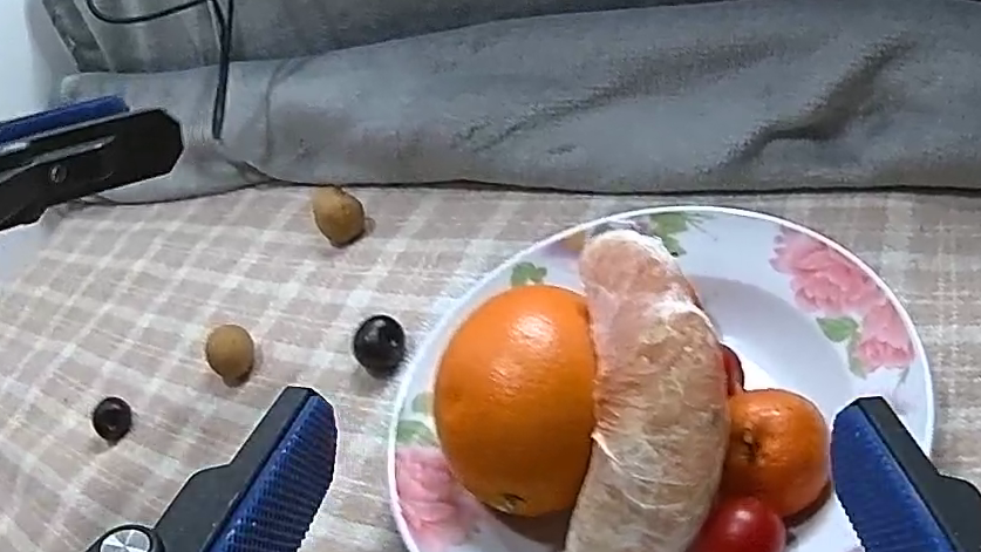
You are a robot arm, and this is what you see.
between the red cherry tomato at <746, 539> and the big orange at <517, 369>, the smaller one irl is the red cherry tomato.
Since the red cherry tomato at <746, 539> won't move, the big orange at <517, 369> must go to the right in the image to meet it.
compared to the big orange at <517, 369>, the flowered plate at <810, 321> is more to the right in this shot.
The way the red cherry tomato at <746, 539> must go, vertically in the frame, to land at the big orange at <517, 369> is up.
